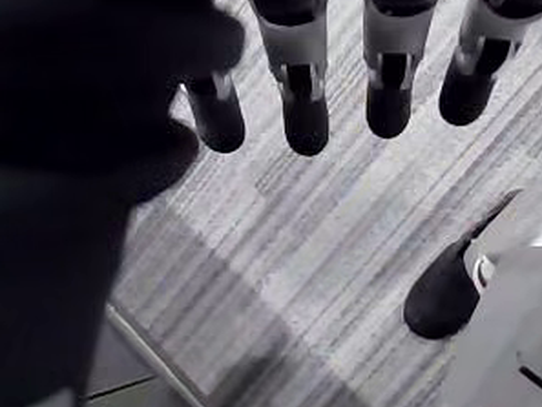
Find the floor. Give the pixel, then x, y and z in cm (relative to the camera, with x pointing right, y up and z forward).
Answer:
[307,296], at (4.2, -11.0, 64.2)

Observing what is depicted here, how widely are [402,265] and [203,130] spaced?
0.476m

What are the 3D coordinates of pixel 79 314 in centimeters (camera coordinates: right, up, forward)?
(-2.3, -1.4, 6.9)

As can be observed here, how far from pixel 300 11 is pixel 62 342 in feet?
0.245

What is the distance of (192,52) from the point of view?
0.206ft

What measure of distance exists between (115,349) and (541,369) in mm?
338

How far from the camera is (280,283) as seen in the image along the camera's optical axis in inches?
25.75

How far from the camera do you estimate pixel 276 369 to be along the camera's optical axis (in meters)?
0.640

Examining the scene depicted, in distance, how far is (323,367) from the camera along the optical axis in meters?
0.624

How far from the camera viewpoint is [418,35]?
0.146m

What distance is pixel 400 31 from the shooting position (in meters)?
0.140

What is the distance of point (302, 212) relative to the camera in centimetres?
65.7

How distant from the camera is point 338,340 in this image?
2.046ft

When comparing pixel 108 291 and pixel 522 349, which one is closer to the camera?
pixel 108 291

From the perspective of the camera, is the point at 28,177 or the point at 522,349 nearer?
the point at 28,177

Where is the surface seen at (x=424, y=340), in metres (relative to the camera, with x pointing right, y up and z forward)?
(0.170, -0.153, 0.594)

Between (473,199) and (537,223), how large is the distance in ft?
1.085

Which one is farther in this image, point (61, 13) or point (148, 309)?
point (148, 309)
